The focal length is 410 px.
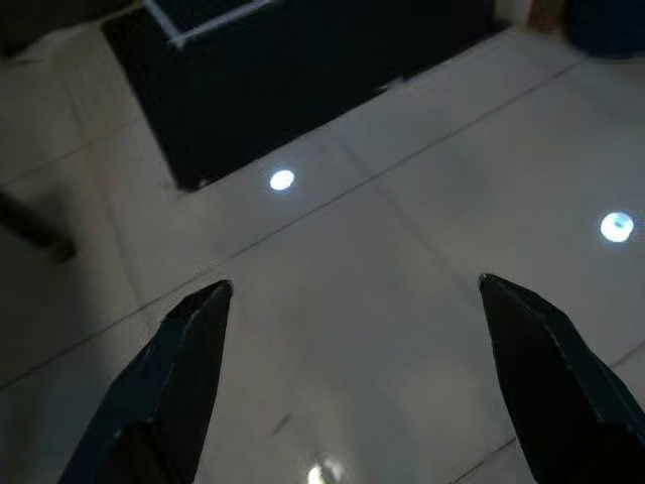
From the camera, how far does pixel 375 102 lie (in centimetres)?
106.1

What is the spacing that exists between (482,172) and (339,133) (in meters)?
0.354

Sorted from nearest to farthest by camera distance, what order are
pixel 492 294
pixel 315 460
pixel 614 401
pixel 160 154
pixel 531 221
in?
pixel 614 401, pixel 492 294, pixel 315 460, pixel 531 221, pixel 160 154

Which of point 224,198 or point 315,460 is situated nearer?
point 315,460

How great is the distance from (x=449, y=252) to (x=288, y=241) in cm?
33.6

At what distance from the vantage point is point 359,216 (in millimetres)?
902

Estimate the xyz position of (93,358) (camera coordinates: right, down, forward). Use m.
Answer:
(-0.466, 0.230, 0.818)

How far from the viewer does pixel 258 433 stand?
2.223ft

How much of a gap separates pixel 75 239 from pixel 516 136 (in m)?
1.055

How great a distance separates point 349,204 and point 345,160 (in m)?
0.125

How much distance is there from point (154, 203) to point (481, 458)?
33.79 inches

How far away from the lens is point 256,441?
670 mm

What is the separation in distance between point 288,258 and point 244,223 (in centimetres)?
14.3

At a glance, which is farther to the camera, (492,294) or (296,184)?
(296,184)

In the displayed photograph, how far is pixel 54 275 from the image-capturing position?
928mm

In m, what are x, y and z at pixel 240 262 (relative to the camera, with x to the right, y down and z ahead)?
(-0.184, 0.042, 0.882)

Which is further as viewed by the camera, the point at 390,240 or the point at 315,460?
the point at 390,240

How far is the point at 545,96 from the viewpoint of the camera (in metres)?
0.978

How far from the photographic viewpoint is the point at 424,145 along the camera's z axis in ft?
3.181

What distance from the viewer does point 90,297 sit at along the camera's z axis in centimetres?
89.1

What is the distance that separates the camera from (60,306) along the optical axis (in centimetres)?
89.0

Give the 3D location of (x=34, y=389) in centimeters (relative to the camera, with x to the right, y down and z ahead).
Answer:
(-57.5, 28.9, 80.9)

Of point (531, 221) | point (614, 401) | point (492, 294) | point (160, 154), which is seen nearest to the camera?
point (614, 401)
